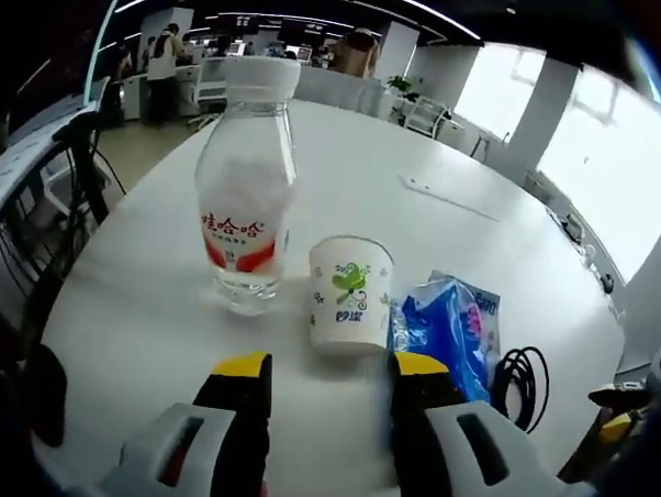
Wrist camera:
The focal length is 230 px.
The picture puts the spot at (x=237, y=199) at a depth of 9.7 cm.
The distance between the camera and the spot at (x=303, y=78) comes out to 80.2 cm.
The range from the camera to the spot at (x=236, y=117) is 8.1 cm.
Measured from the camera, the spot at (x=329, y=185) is 35.0 cm away.
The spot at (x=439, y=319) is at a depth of 17.7 cm.
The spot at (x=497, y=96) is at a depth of 234.0 cm.
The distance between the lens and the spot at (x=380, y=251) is 17.6 cm.
